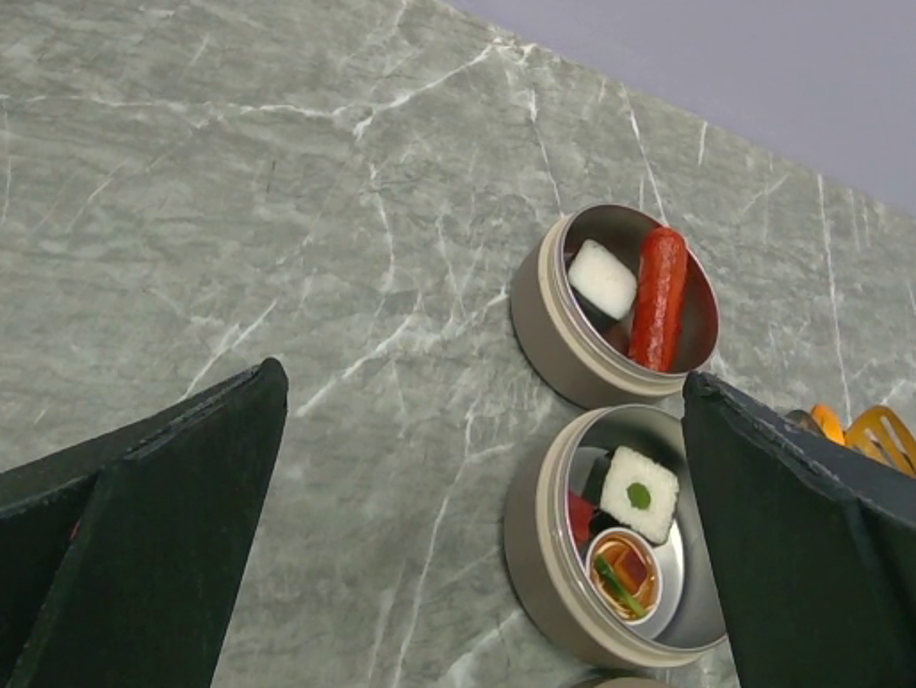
Tell me the width of the sushi cube at (x=640, y=491) in the real world. In cm, please. Number only.
Answer:
4.0
Work out how far the sushi cube at (x=640, y=491) is from the camera's viewpoint. In cm, please. Number only.
Answer:
34.4
How far does the camera sit from the sausage? In cm, please. Number only.
Answer:
40.3
